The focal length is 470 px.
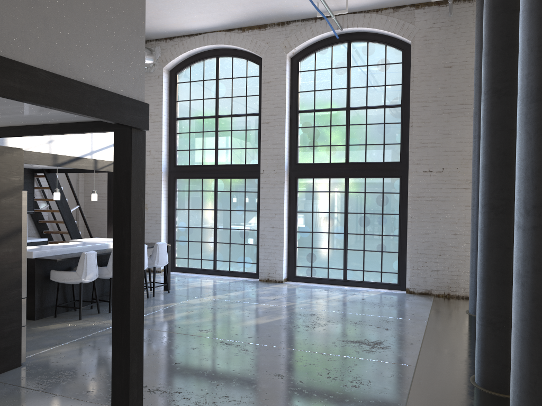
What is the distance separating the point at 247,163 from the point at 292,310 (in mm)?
4103

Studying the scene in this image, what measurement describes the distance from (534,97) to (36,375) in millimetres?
4704

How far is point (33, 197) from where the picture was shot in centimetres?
947

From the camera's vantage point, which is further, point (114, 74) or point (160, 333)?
point (160, 333)

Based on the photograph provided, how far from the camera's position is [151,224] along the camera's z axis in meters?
11.0

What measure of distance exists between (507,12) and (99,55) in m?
3.48

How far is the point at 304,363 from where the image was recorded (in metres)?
4.91

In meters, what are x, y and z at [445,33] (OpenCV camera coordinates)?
(3.18, -3.23, 8.55)

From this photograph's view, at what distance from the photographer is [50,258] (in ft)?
20.9

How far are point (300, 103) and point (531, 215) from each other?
8.74 metres

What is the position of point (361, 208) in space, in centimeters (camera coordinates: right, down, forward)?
(182, -3, 947)

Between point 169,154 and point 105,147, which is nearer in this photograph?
point 105,147

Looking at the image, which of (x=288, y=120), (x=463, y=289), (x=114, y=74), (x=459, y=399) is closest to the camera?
(x=114, y=74)

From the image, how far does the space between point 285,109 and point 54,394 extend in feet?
23.2

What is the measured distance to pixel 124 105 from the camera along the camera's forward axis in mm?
3167

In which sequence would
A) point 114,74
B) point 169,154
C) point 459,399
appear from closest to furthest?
point 114,74 < point 459,399 < point 169,154

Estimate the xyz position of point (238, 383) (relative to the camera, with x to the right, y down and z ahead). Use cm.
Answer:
(-30, 161, 437)

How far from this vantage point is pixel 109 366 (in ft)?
15.6

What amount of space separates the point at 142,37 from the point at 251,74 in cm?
721

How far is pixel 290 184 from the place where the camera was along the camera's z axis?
9.96m

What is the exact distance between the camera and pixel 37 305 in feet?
21.3

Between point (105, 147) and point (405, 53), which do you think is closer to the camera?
point (105, 147)

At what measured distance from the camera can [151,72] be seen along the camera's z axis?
10.9 metres
